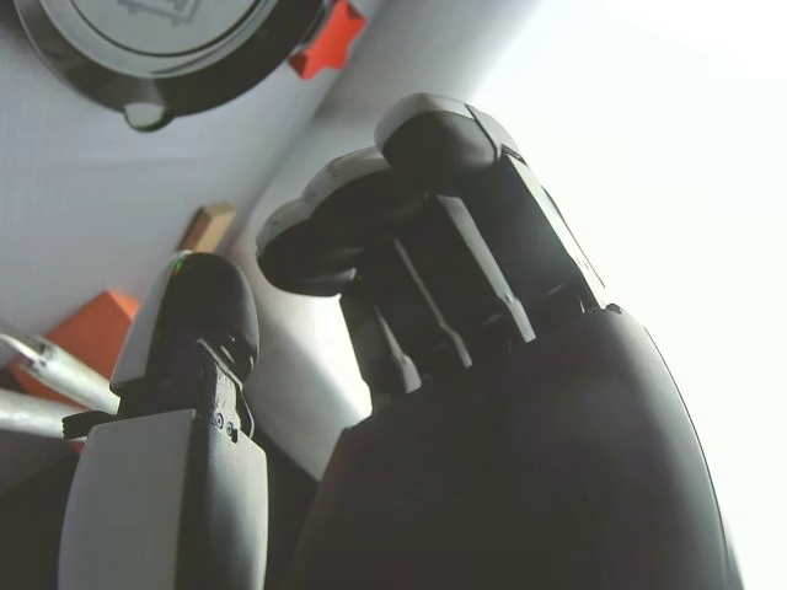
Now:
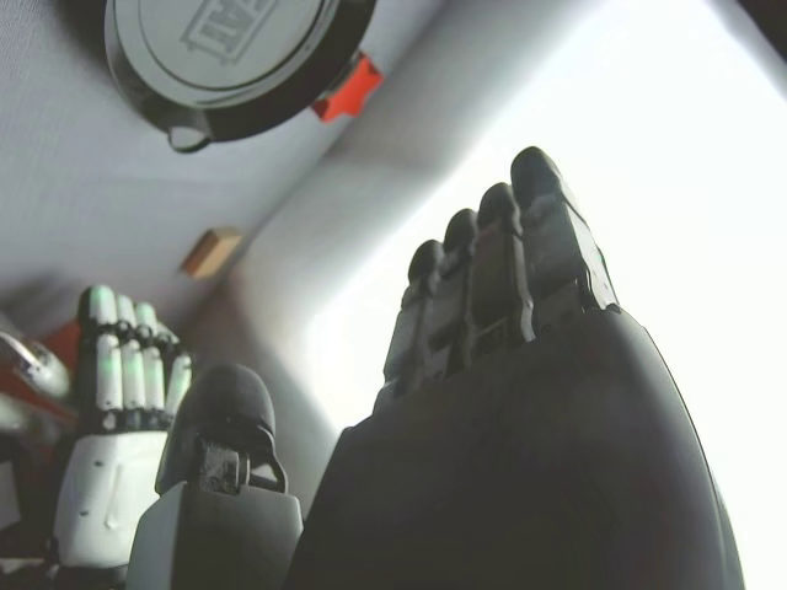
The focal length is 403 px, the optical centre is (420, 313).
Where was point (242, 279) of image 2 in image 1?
[245, 255]
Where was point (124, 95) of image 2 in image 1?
[59, 74]
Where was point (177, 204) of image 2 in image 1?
[158, 185]
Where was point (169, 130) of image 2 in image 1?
[123, 109]
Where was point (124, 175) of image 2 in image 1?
[92, 160]
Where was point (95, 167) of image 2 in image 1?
[57, 156]
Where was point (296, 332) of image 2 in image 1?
[304, 306]
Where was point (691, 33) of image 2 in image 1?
out of view
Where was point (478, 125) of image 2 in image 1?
[479, 68]
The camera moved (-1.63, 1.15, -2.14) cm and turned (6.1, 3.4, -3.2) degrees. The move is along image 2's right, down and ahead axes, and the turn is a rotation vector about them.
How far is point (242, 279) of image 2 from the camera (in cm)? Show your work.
Match in image 1: (245, 255)
Lens distortion: small
Corrected for the turn = (245, 255) rotated by (-6.1, -3.4, 3.2) degrees = (220, 287)
Disparity in x = 220 - 242 = -22 px
Pixels from centre = 220 - 420 = -200 px
Depth = (focal length * move right - pixels from centre * move ahead) / disparity = (403 * (-1.63) - (-200) * (-2.14)) / (-22) = (-656.89 - 428) / (-22) = -1084.89 / (-22) = 49.3 cm
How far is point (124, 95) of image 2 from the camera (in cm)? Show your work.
Match in image 1: (59, 74)
Lens distortion: too large to triangulate
Depth by eye ~ 18.4 cm
